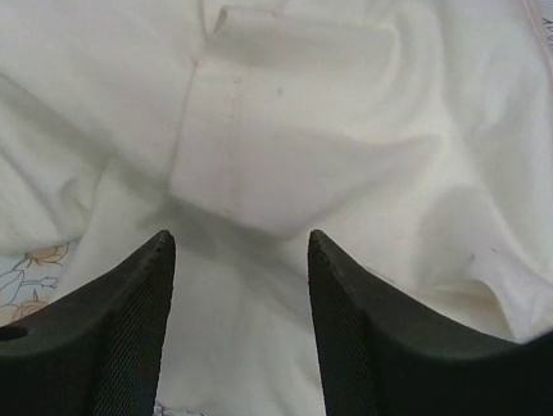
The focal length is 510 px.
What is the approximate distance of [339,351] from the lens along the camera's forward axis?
0.326ft

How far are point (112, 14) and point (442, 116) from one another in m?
0.15

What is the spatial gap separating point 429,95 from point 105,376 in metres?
0.19

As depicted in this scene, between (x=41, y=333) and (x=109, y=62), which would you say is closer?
(x=41, y=333)

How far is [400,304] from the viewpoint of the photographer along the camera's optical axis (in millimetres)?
93

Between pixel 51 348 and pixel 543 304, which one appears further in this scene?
pixel 543 304

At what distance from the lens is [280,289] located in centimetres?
23.3

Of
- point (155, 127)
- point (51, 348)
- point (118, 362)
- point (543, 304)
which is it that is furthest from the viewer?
point (155, 127)

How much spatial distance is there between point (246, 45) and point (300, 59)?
24 mm

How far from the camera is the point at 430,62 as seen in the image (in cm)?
21.8

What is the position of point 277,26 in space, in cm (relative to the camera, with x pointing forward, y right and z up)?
(20.9, 0.0, 7.7)

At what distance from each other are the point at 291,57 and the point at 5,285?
0.16m

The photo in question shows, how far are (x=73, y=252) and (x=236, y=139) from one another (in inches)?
3.52

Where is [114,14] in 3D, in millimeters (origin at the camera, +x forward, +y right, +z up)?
(203, -68, 81)

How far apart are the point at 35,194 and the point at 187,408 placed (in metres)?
0.12

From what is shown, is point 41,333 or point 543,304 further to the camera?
point 543,304

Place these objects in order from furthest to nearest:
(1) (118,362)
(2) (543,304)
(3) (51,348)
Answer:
1. (2) (543,304)
2. (1) (118,362)
3. (3) (51,348)

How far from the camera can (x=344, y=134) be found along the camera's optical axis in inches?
8.66

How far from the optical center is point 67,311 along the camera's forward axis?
8.5 centimetres

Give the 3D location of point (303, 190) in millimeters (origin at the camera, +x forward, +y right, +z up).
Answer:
(221, 11, 8)

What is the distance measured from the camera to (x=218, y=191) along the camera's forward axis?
217 mm

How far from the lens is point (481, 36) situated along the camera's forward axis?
0.22 m

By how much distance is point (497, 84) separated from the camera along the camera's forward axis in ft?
0.73
